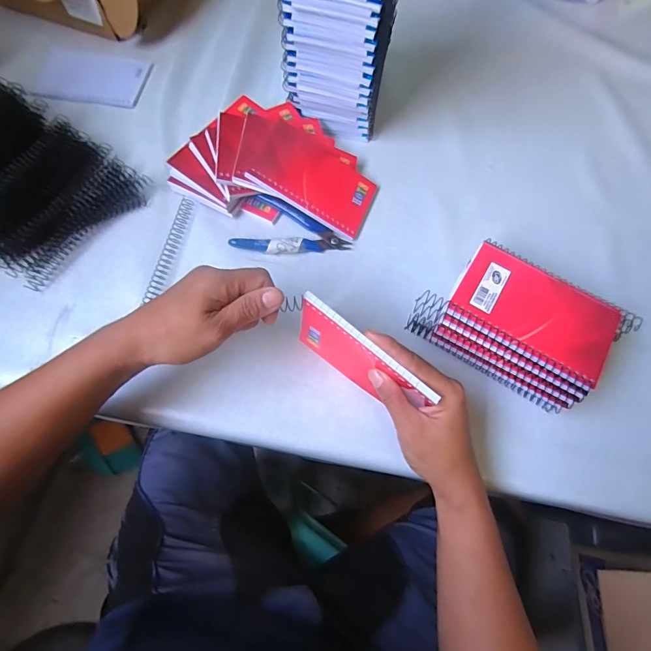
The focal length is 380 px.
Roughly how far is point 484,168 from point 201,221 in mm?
342

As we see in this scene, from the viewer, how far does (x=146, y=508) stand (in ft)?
1.476

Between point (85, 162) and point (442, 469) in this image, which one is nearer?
point (442, 469)

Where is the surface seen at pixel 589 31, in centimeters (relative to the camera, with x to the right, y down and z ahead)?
(40.6, -45.2, 58.8)

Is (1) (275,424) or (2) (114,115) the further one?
(2) (114,115)

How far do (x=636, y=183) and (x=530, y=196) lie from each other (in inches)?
5.65

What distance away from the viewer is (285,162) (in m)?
0.403

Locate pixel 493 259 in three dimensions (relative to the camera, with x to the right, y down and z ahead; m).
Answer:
(0.151, -0.060, 0.344)

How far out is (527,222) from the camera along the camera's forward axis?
0.434 m

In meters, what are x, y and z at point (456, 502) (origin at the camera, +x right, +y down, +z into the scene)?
(0.100, 0.136, 0.292)

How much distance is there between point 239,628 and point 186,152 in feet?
1.534

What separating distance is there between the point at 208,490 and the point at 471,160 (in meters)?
0.522

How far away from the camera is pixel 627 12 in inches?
23.83

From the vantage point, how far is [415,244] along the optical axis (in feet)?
1.384

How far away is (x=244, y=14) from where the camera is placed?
20.66 inches

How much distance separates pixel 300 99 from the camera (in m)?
0.443

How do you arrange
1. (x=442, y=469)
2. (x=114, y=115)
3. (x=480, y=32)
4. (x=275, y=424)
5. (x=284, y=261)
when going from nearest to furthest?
(x=442, y=469) → (x=275, y=424) → (x=284, y=261) → (x=114, y=115) → (x=480, y=32)

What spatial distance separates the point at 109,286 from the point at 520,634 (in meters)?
0.457

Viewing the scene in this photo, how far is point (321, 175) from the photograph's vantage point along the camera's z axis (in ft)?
1.378

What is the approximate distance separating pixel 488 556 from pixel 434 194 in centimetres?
36.8

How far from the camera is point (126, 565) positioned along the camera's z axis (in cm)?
41.1

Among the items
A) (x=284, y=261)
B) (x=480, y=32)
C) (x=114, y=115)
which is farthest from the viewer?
(x=480, y=32)
